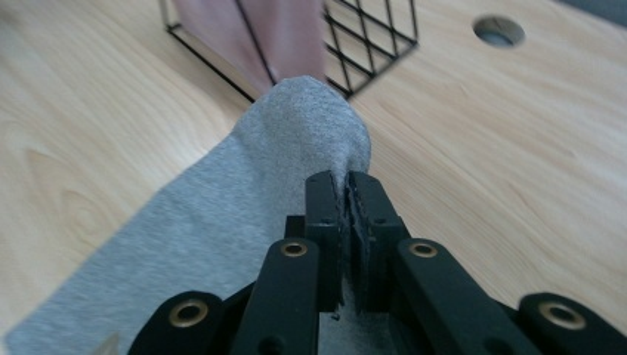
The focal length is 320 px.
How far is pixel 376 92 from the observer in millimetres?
277

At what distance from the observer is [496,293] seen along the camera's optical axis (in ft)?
0.642

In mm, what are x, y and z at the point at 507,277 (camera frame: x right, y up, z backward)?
(123, -63, -201)

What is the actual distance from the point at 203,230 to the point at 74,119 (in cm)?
16.4

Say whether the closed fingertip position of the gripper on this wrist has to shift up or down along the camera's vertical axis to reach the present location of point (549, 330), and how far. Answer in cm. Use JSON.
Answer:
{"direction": "down", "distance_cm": 1.8}

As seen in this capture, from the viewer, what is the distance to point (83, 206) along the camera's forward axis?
0.227 meters

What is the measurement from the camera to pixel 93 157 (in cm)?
24.7

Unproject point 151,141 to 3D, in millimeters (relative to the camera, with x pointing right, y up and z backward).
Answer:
(-128, 29, -255)

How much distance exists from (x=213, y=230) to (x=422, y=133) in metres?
0.173

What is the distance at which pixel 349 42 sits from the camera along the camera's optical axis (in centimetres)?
30.8

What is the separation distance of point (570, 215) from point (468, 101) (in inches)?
4.49

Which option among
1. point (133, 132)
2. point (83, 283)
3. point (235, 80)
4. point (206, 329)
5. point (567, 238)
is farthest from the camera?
point (235, 80)

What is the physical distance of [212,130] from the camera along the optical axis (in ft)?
0.849

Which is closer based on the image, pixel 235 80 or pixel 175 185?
pixel 175 185

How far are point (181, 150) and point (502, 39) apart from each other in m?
0.319

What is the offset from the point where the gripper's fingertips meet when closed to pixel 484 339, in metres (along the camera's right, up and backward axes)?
(0.017, -0.017, 0.065)

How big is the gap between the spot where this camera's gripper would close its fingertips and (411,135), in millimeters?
164

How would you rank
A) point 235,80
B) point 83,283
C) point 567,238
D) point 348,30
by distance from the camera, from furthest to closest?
1. point 348,30
2. point 235,80
3. point 567,238
4. point 83,283

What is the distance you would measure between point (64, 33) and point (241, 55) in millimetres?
216

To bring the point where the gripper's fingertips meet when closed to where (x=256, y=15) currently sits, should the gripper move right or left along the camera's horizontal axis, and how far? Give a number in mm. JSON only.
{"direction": "left", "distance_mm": 44}

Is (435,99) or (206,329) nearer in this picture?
(206,329)

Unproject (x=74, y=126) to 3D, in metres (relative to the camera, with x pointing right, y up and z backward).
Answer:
(-0.196, 0.042, -0.262)

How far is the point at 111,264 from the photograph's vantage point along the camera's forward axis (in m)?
0.196

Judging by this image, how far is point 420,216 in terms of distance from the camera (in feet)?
0.724

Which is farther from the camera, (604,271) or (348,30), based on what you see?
(348,30)

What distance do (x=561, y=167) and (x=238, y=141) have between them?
24.0 centimetres

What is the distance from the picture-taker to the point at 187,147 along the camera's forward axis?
0.251 metres
